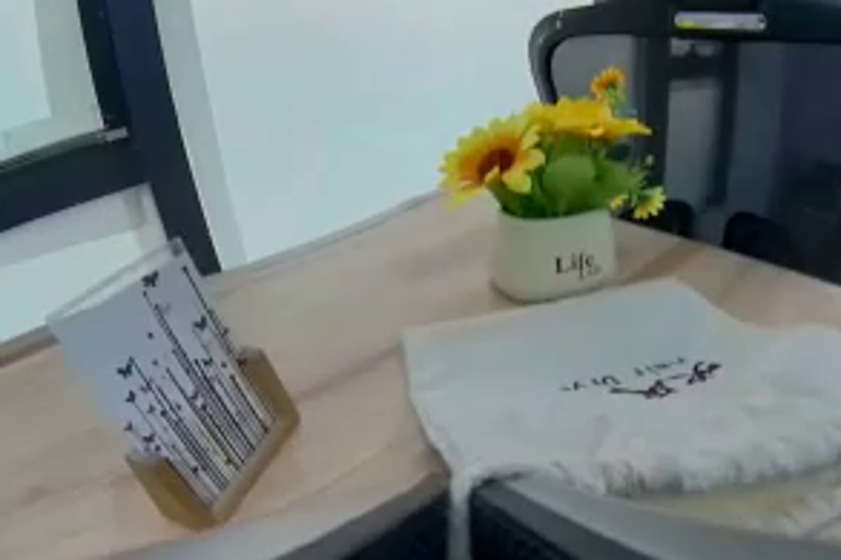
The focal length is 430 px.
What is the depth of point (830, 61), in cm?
34.1
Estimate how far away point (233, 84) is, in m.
0.76
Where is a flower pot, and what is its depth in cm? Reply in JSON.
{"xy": [566, 254], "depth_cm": 37.3}
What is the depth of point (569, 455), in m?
0.22
